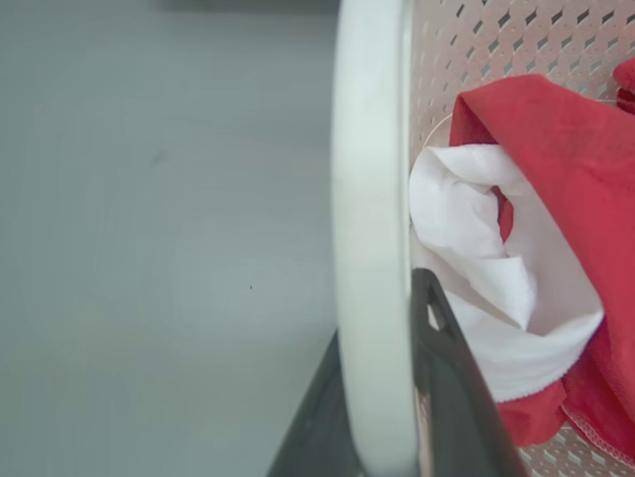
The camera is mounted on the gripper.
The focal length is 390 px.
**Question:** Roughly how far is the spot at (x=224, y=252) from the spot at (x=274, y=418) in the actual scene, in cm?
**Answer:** Roughly 10.6 cm

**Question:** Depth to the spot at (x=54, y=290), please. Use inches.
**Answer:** Roughly 10.4 in

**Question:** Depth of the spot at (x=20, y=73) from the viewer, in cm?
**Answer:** Roughly 27.9 cm

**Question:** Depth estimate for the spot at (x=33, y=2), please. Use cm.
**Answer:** Roughly 28.0 cm

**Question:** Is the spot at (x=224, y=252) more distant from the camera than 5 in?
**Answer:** Yes

